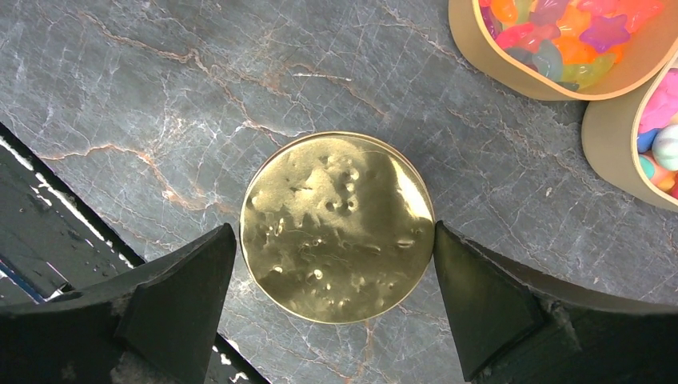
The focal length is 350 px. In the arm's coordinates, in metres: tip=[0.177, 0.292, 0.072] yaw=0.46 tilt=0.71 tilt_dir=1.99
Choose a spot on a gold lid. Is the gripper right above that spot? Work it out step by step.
Gold lid: at (337, 212)
Going straight down, the gripper lands at: (333, 232)
Error right in the image: about 0.002 m
Error up in the image: about 0.010 m
Image right, in the arm's axes = (cos(yaw), sin(yaw)) = (cos(0.46), sin(0.46)) = (0.896, 0.444)
Image up, in the arm's axes = (-sin(yaw), cos(yaw)) = (-0.444, 0.896)
Move = error right * image right + error up * image up = 0.002 * (0.896, 0.444) + 0.010 * (-0.444, 0.896) = (-0.003, 0.010) m
Target = tip + move = (0.177, 0.292) + (-0.003, 0.010) = (0.174, 0.302) m
Length of the move = sqrt((-0.003)^2 + 0.010^2) = 0.010 m
Lined up (within 0.02 m)? 0.010 < 0.02, so yes
